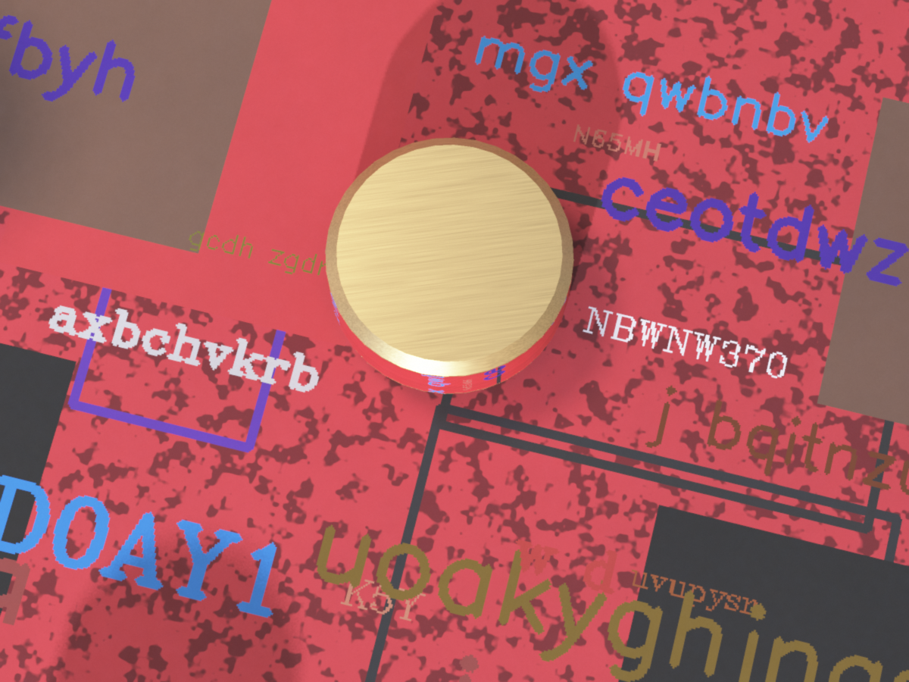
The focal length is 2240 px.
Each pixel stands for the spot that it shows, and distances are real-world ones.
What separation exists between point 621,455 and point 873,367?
3.74 inches

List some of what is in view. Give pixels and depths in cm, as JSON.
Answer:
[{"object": "can", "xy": [449, 264], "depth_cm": 76.2}]

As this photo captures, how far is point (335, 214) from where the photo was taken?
0.77 meters

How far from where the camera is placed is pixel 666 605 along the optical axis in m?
0.77

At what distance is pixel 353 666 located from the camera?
763 mm

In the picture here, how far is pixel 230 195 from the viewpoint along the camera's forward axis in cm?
80.4

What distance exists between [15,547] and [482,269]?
0.19 metres

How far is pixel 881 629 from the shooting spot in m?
0.77

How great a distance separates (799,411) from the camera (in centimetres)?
78.5

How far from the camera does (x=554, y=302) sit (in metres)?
0.76

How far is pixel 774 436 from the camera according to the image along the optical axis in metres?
0.78

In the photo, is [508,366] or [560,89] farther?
[560,89]

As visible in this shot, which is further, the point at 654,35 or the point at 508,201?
the point at 654,35

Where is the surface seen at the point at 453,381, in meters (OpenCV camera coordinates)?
(0.000, 0.014, 0.764)

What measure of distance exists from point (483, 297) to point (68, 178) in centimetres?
16.2

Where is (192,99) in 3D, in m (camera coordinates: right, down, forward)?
(-0.095, -0.088, 0.813)

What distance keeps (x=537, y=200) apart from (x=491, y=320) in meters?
0.04

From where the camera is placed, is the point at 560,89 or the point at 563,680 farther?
the point at 560,89
